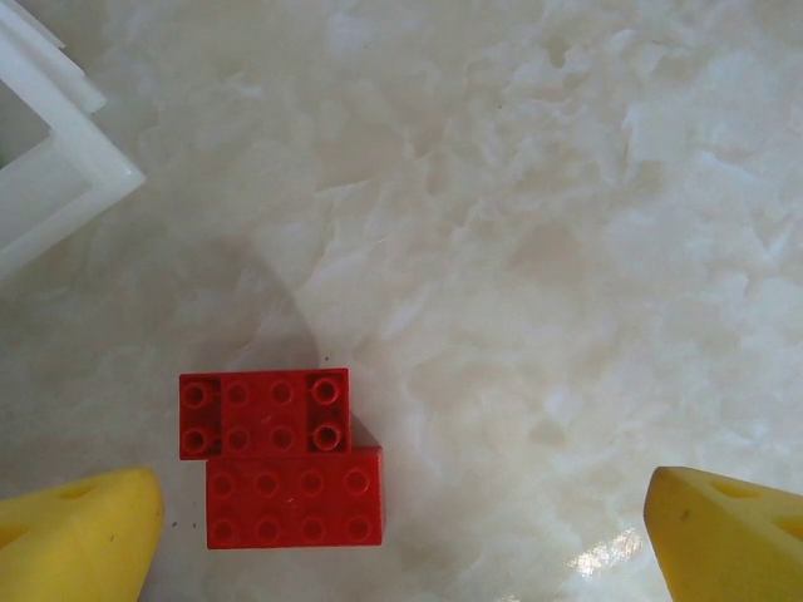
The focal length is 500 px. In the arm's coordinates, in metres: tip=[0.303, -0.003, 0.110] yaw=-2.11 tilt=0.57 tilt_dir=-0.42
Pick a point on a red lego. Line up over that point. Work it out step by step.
Red lego: at (319, 501)
Where the gripper would land: (422, 424)
Error right in the picture ~ -0.035 m
Error up in the picture ~ -0.025 m
Picture right, in the arm's axes = (cos(yaw), sin(yaw)) = (cos(-2.11), sin(-2.11)) = (-0.513, -0.858)
Picture up, in the arm's axes = (-sin(yaw), cos(yaw)) = (0.858, -0.513)
Move = error right * picture right + error up * picture up = -0.035 * (-0.513, -0.858) + (-0.025) * (0.858, -0.513) = (-0.003, 0.043) m
New position = tip + move = (0.303, -0.003) + (-0.003, 0.043) = (0.300, 0.040) m
Distance to move = sqrt((-0.003)**2 + 0.043**2) = 0.043 m
Lined up before the move (within 0.02 m)? 0.043 >= 0.02, so no
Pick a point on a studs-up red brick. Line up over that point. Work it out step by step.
Studs-up red brick: at (289, 483)
Where the gripper would land: (422, 424)
Error right in the picture ~ -0.047 m
Error up in the picture ~ -0.019 m
Picture right, in the arm's axes = (cos(yaw), sin(yaw)) = (cos(-2.11), sin(-2.11)) = (-0.513, -0.858)
Picture up, in the arm's axes = (-sin(yaw), cos(yaw)) = (0.858, -0.513)
Move = error right * picture right + error up * picture up = -0.047 * (-0.513, -0.858) + (-0.019) * (0.858, -0.513) = (0.008, 0.050) m
New position = tip + move = (0.303, -0.003) + (0.008, 0.050) = (0.311, 0.047) m
Distance to move = sqrt(0.008**2 + 0.050**2) = 0.051 m
Lined up before the move (within 0.02 m)? 0.051 >= 0.02, so no
